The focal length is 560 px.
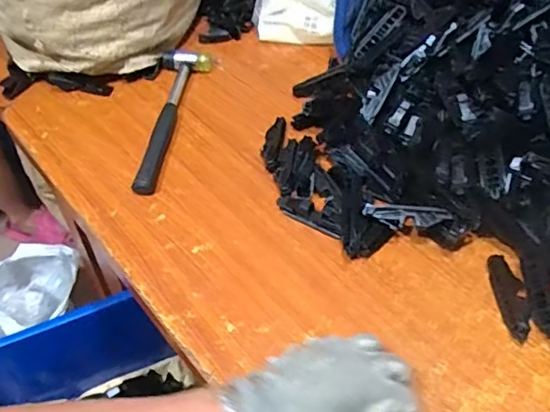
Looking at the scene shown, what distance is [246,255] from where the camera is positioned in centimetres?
51.7

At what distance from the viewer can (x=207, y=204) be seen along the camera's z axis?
0.561m

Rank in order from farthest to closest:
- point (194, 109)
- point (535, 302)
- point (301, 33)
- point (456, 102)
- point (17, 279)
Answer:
point (17, 279)
point (301, 33)
point (194, 109)
point (456, 102)
point (535, 302)

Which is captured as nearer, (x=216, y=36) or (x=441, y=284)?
(x=441, y=284)

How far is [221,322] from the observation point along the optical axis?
1.531 feet

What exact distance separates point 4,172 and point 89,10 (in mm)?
623

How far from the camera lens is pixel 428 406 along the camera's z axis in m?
0.417

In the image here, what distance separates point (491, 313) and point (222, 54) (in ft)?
1.550

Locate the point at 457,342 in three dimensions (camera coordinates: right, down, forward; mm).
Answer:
(146, 111, 456)

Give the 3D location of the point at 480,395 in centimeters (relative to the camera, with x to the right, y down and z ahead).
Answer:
(15.4, 14.3, 42.6)

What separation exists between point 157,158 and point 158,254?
0.419ft

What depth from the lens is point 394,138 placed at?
556 mm

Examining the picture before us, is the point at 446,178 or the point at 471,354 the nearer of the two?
the point at 471,354

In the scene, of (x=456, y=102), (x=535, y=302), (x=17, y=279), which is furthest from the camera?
(x=17, y=279)

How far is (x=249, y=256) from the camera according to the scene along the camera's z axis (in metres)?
0.516

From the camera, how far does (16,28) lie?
2.153 feet

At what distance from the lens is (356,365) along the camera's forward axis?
359 mm

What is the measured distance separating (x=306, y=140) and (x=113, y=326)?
1.551ft

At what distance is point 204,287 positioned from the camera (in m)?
0.492

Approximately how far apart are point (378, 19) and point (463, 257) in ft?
1.027

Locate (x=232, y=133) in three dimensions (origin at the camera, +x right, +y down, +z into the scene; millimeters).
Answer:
(-49, -83, 639)

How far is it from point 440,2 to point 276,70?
0.686 feet

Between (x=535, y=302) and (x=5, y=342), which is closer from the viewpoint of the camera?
(x=535, y=302)
